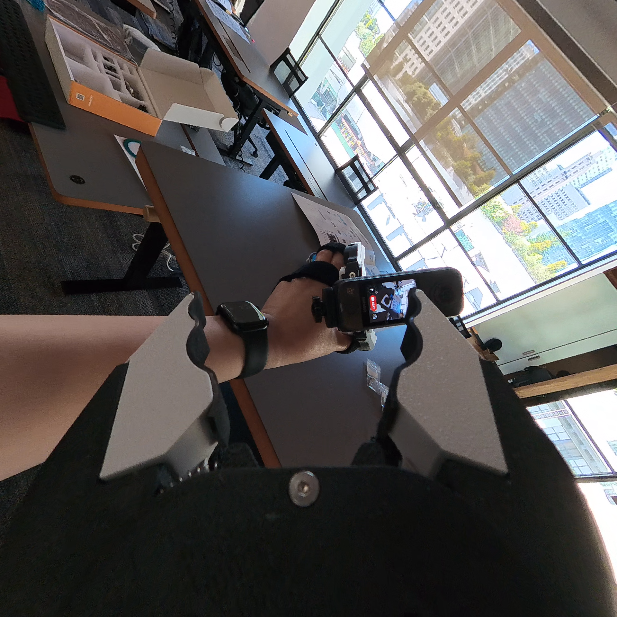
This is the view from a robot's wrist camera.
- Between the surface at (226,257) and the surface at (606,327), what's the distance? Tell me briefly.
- Roughly 12.1 feet in a straight line.
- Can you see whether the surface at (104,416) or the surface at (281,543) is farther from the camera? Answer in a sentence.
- The farther one is the surface at (104,416).
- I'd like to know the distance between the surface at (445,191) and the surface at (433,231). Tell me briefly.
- About 1.7 feet apart.
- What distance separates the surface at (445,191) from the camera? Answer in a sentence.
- Its depth is about 11.0 feet.
